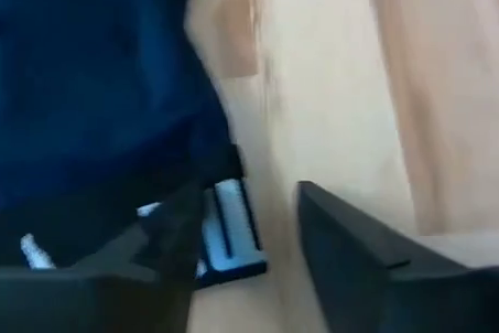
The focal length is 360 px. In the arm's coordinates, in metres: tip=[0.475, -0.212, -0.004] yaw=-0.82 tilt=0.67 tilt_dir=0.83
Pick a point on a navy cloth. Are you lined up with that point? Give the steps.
Navy cloth: pixel (41, 94)
Where the gripper would land, going straight down: (254, 200)
Gap right in the image: about -0.073 m
Gap up in the image: about 0.037 m
Image right, in the arm's axes = (cos(yaw), sin(yaw)) = (cos(-0.82), sin(-0.82)) = (0.682, -0.731)
Image up, in the arm's axes = (-sin(yaw), cos(yaw)) = (0.731, 0.682)
Move = gap right * image right + gap up * image up = -0.073 * (0.682, -0.731) + 0.037 * (0.731, 0.682) = (-0.023, 0.079) m
New position = tip + move = (0.475, -0.212) + (-0.023, 0.079) = (0.452, -0.133) m
Distance to move = sqrt((-0.023)^2 + 0.079^2) = 0.082 m
Lined up (within 0.02 m)? 0.082 >= 0.02, so no
